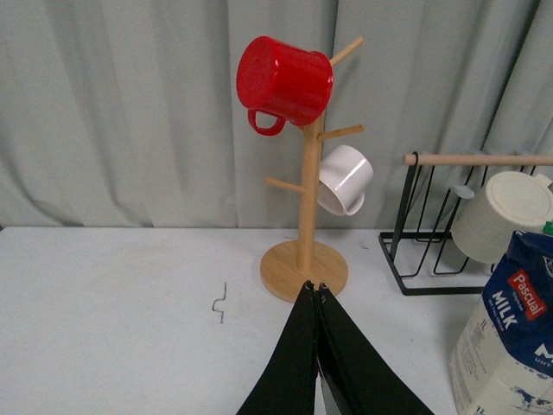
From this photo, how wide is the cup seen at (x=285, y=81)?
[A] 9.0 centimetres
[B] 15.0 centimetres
[A]
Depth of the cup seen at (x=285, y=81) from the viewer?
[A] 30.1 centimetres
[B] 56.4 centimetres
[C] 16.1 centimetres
[A]
